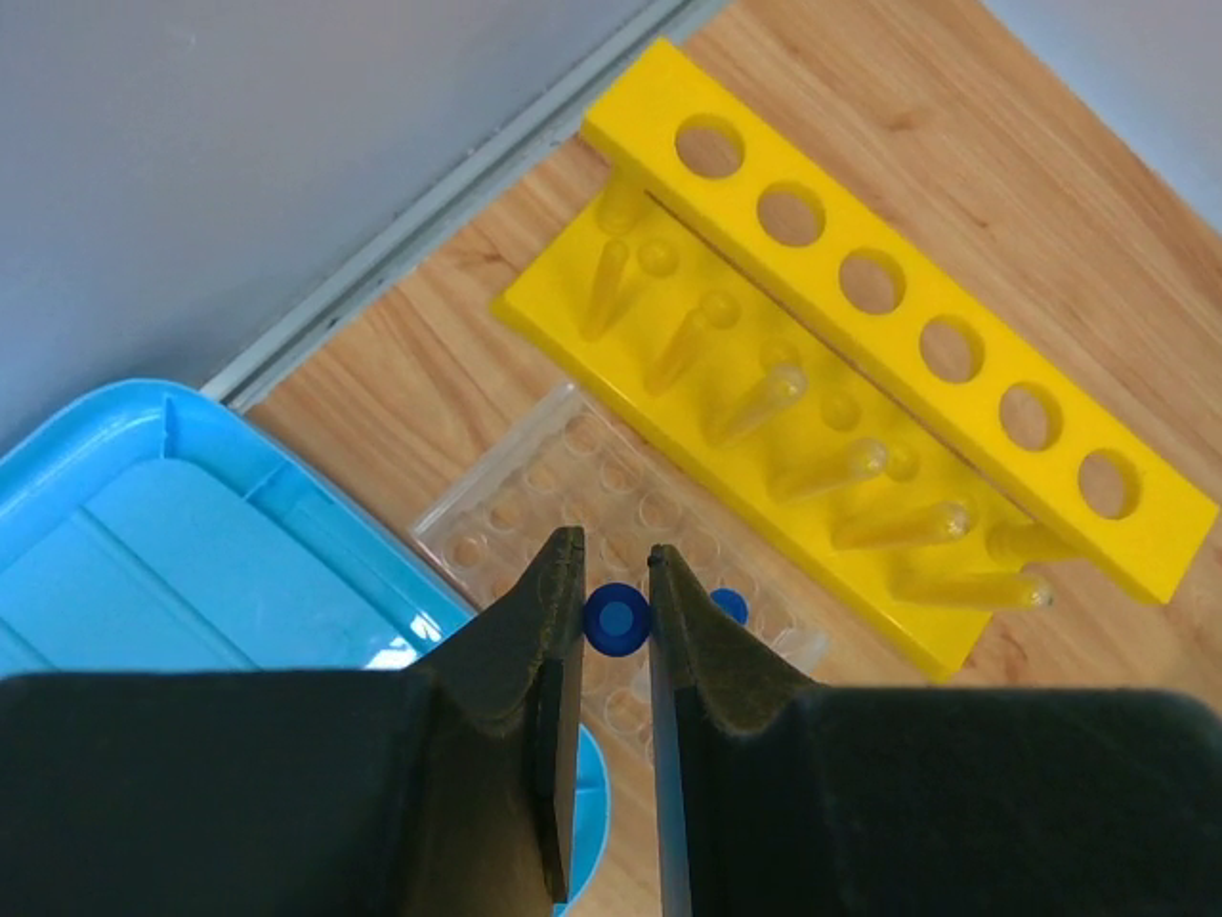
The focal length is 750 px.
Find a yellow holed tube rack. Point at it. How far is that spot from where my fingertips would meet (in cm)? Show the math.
Where the fingertips would meet: at (619, 558), depth ≈ 14.9 cm
Yellow holed tube rack: at (655, 295), depth ≈ 29.5 cm
Ahead = object depth - fingertip depth = 29.5 - 14.9 = 14.6 cm
Right of the fingertips ≈ 1.4 cm
Down from the fingertips ≈ -8.6 cm
Total distance = √(ahead² + right² + down²) = √(14.6² + 1.4² + (-8.6)²) = 17.0 cm
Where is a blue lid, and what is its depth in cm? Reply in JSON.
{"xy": [172, 543], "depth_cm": 25.5}
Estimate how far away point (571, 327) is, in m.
0.287
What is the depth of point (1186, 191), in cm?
37.0
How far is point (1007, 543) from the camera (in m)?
0.291
